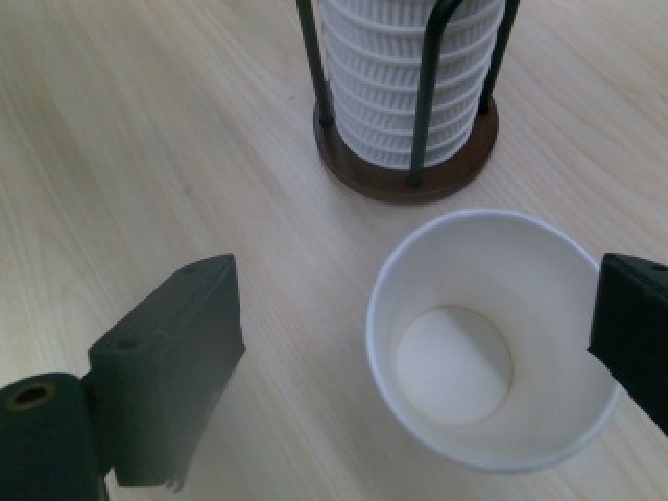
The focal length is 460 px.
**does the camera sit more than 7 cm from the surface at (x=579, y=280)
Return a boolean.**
true

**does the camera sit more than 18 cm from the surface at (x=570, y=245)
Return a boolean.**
false

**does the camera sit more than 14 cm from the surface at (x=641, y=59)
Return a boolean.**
true

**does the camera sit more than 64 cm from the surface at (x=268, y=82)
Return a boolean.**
false

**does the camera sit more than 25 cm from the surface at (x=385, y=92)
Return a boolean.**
false

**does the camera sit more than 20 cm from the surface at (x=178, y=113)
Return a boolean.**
true

